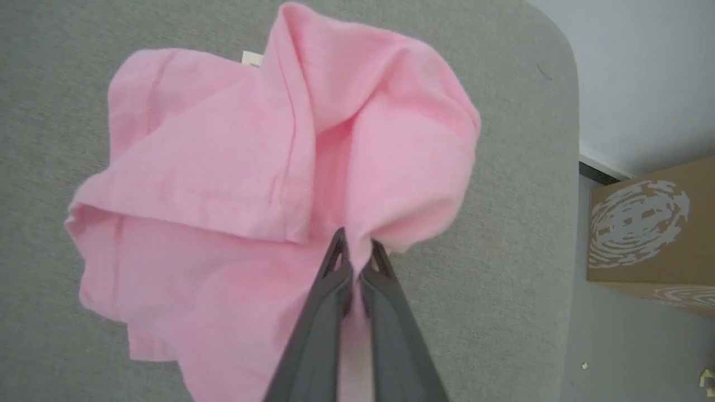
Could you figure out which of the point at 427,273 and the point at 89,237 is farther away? the point at 427,273
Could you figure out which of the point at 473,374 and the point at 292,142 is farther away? the point at 473,374
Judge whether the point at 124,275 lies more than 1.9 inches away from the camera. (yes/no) yes
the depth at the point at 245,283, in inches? 4.4 inches
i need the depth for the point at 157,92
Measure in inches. 4.7 inches
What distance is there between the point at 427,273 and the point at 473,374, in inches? 2.8 inches
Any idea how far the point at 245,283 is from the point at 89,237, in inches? 2.9 inches
